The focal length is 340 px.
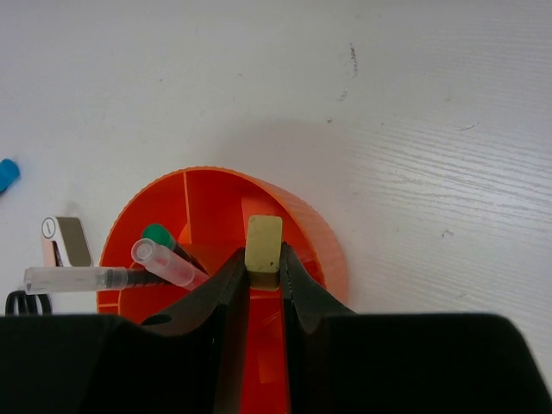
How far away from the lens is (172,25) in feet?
1.073

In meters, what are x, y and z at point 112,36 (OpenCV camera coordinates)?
(-0.174, -0.182, 0.356)

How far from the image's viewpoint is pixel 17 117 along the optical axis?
40.4cm

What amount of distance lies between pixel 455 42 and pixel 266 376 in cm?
27.0

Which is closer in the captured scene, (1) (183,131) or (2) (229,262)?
(2) (229,262)

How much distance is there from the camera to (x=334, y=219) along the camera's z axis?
259mm

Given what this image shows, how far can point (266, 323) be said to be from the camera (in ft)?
0.798

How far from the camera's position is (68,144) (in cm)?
36.9

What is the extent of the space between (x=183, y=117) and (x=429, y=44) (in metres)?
0.212

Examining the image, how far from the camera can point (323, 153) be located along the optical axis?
0.265m

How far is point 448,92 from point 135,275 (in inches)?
9.15

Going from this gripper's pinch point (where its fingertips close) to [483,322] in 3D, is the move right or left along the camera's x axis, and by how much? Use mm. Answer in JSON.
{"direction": "right", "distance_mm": 26}

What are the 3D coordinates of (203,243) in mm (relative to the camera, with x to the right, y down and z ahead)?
(-43, 20, 198)

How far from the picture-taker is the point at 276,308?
240 millimetres

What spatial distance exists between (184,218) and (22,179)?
10.50 inches

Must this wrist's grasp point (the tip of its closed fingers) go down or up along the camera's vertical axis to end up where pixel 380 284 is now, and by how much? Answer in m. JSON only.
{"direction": "down", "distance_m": 0.034}

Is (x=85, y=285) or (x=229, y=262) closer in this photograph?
(x=229, y=262)

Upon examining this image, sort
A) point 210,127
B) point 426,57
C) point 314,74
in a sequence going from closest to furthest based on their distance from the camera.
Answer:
point 426,57 < point 314,74 < point 210,127

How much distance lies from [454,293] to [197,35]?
305mm

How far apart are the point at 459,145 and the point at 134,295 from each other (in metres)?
0.226

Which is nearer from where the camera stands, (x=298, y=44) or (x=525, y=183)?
(x=525, y=183)

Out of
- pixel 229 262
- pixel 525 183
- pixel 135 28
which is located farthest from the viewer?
pixel 135 28

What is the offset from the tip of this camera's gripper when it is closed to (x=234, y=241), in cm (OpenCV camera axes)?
(-2.5, 0.3, 8.7)

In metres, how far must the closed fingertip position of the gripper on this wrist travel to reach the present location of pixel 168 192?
0.097

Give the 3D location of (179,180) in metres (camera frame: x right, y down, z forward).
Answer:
(-0.059, -0.017, 0.205)

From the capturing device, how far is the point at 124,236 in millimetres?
221

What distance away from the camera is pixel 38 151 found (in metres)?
0.387
